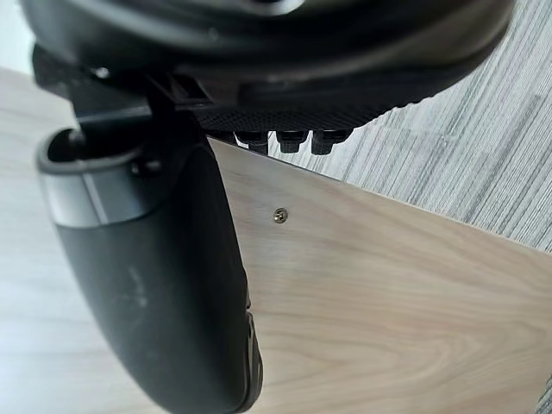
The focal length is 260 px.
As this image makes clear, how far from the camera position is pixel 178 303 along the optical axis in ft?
0.17

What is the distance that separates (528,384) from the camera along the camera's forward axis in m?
0.28

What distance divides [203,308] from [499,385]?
340 millimetres

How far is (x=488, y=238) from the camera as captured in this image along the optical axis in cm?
18.7

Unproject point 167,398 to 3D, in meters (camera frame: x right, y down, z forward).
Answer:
(-0.027, 0.045, 0.061)

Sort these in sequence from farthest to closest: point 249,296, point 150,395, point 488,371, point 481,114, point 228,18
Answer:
1. point 481,114
2. point 488,371
3. point 249,296
4. point 150,395
5. point 228,18

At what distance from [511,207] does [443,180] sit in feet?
0.57

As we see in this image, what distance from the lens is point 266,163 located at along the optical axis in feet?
0.36

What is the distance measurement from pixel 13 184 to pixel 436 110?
0.94 m

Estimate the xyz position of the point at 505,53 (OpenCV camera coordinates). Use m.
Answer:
(0.585, -0.401, 0.659)

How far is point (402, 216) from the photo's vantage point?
14.9cm

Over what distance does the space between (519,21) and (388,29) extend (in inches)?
37.47

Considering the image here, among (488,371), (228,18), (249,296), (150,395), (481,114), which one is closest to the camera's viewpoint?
(228,18)

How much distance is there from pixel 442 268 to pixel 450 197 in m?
0.68

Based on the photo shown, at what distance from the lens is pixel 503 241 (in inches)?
7.70

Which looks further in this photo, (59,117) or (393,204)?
(393,204)

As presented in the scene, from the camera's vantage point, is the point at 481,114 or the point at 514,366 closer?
the point at 514,366

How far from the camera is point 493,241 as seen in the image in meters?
0.19

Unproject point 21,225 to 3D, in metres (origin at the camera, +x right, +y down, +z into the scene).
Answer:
(-0.076, 0.005, 0.076)

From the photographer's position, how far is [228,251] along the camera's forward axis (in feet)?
0.21

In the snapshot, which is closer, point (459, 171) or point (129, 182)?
point (129, 182)

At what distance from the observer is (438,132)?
2.522 ft

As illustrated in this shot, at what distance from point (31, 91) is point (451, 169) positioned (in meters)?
0.87
